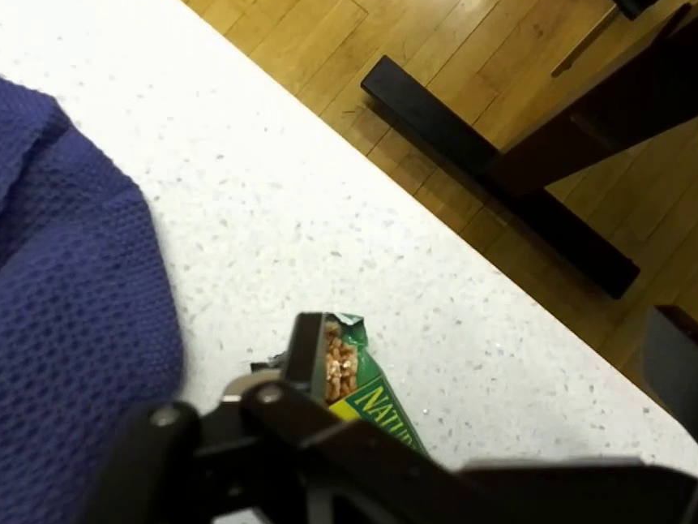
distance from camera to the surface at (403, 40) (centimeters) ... 116
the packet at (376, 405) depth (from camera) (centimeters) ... 23
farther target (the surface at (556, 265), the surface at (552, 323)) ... surface at (556, 265)
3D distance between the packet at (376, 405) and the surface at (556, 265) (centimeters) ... 100
